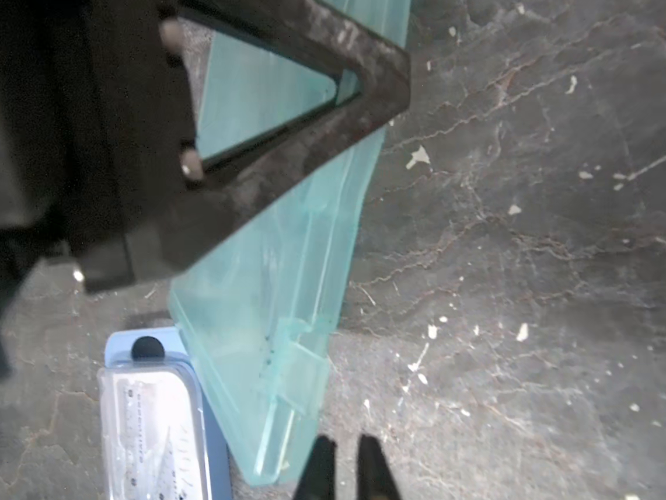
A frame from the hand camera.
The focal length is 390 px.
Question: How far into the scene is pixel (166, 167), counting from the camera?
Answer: about 7.0 centimetres

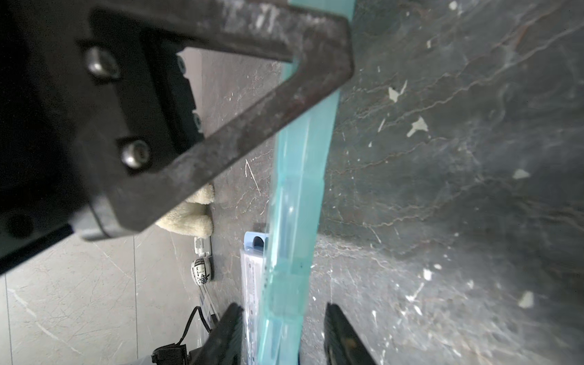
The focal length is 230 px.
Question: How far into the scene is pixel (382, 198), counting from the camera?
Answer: about 14.5 centimetres

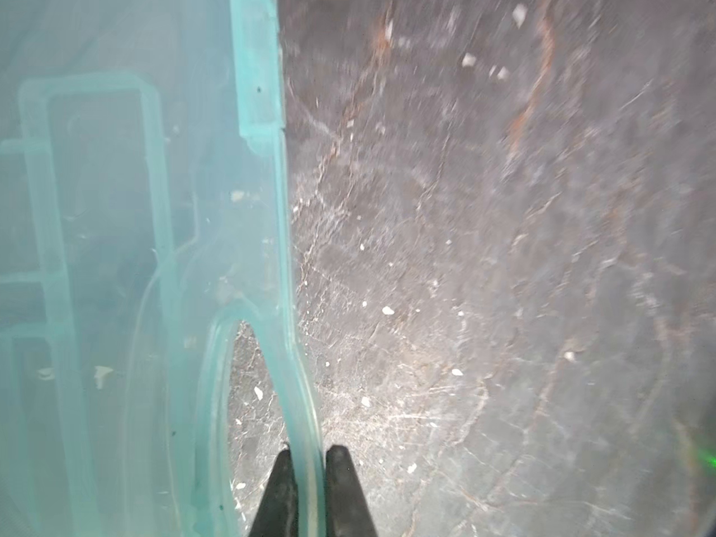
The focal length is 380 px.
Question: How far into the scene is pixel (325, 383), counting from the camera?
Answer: about 20.9 centimetres

